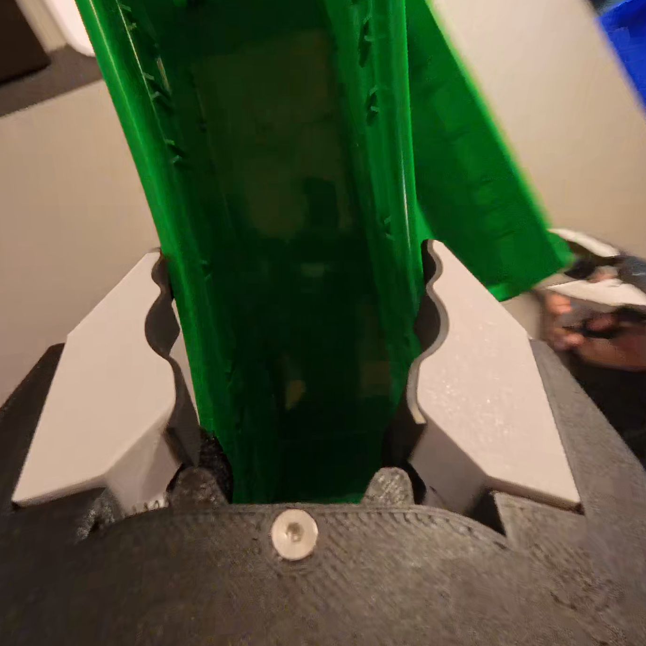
(1) the camera and the spot at x=437, y=274 less than 2 inches apart?
(A) No (B) Yes
Solution: (A)
(2) whether the spot at x=93, y=106 is farther from the viewer than the spot at x=538, y=80
(A) Yes (B) No
Solution: (B)
(3) If I'm looking through this camera, how far away is the spot at x=379, y=600?
(A) 2.0 inches (B) 0.9 inches (C) 4.2 inches (D) 0.4 inches
Solution: (A)
(4) Checking: how far is the spot at x=390, y=349 from my camera right now?
(A) 7.8 inches (B) 12.4 inches (C) 4.9 inches
Solution: (A)
(5) Please tell me the depth of the spot at x=11, y=103 as seen from the camera.
(A) 20.9 inches (B) 12.7 inches
Solution: (B)
(6) What's the depth to the spot at x=576, y=436?
(A) 1.3 inches (B) 2.9 inches (C) 0.9 inches (D) 1.9 inches
Solution: (B)
